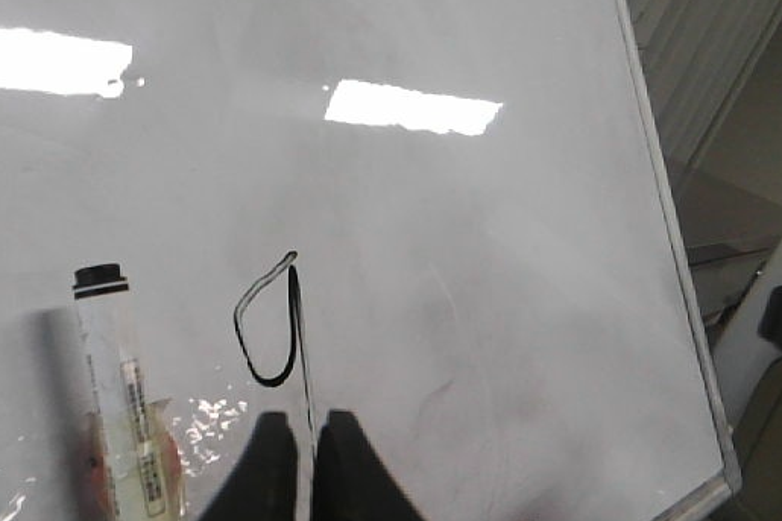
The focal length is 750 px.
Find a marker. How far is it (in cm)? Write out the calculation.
Position in the image: (143, 511)
Edge pixels: (99, 427), (155, 417)
Apparent span = √((155 - 99)² + (427 - 417)²) = 57 px
Actual span ≈ 1.6 cm
Distance = focal length · actual span / apparent span = 750 · 1.6 / 57 = 21.1 cm
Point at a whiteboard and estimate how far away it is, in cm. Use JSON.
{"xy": [503, 327], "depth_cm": 41.0}
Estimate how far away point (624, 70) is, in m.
0.624
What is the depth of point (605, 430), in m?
0.470
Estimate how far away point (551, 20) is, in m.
0.538
